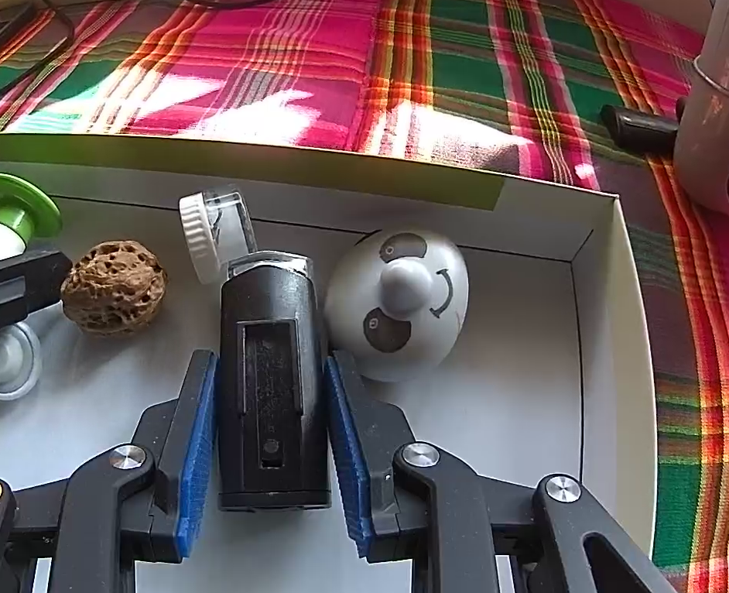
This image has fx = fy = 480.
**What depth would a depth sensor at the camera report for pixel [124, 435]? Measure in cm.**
11.8 cm

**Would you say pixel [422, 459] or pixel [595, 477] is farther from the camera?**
pixel [595, 477]

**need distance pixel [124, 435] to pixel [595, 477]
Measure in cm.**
13.3 cm

